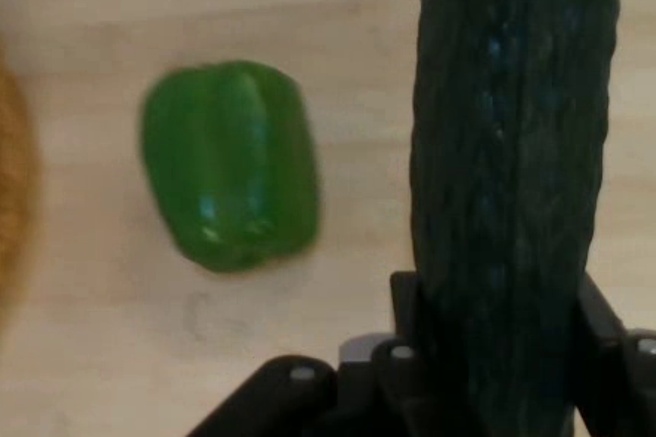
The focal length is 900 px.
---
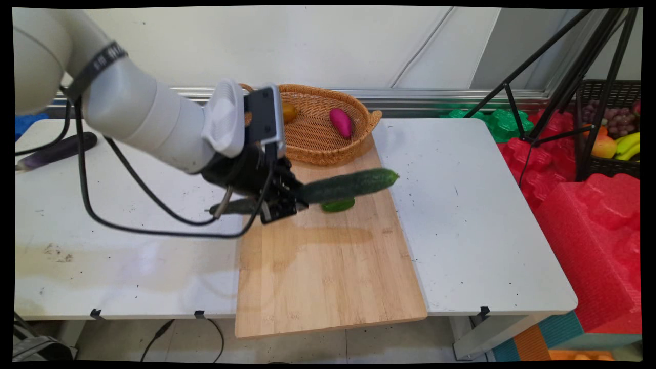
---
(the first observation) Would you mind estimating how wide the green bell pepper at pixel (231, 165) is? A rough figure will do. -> 7 centimetres
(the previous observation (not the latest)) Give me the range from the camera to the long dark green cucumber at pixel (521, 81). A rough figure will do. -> 14 centimetres
